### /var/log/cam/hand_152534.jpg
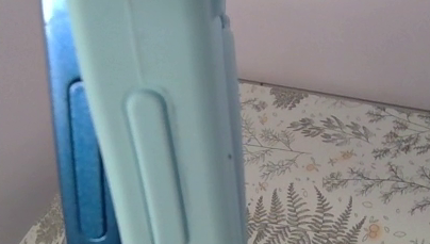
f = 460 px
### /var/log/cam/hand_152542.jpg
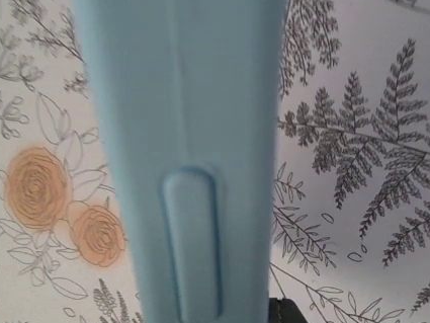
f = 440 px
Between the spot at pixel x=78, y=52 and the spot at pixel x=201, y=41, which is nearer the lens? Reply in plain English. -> The spot at pixel x=201, y=41 is closer.
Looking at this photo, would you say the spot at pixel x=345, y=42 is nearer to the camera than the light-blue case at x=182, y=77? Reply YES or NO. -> NO
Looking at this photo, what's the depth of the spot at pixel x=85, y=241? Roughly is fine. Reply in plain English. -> Roughly 198 millimeters from the viewpoint.
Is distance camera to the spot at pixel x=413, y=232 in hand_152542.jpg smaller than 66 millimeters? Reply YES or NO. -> NO
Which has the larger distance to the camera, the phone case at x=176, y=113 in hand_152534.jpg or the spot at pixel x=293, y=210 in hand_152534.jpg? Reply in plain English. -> That would be the spot at pixel x=293, y=210 in hand_152534.jpg.
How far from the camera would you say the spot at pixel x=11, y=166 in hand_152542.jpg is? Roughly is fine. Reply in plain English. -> Its depth is about 215 millimeters.
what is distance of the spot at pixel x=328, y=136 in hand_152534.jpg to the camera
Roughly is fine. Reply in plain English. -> It's roughly 512 millimeters from the lens.
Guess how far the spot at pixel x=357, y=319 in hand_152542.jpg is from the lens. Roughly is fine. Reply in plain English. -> Roughly 151 millimeters.
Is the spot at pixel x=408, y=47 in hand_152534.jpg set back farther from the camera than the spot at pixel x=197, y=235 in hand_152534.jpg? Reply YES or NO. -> YES
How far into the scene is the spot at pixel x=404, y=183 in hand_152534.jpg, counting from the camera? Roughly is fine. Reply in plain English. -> About 430 millimeters.
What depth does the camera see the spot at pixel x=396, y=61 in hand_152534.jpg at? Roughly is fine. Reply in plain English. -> Around 444 millimeters.
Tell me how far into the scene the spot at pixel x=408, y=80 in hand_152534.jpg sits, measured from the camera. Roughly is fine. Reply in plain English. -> I'd estimate 458 millimeters.
